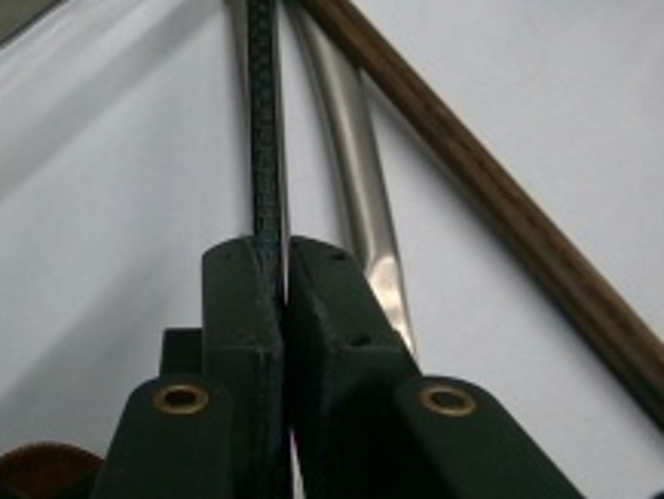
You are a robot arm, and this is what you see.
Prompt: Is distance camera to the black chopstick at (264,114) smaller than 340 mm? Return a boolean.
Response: true

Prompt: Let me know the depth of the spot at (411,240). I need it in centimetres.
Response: 16.9 cm

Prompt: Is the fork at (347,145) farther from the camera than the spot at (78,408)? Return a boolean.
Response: true

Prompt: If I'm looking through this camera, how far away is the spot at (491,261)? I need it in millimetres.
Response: 173 mm

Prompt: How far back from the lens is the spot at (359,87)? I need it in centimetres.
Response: 17.8 cm

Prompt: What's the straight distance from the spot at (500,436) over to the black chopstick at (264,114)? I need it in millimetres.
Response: 88 mm

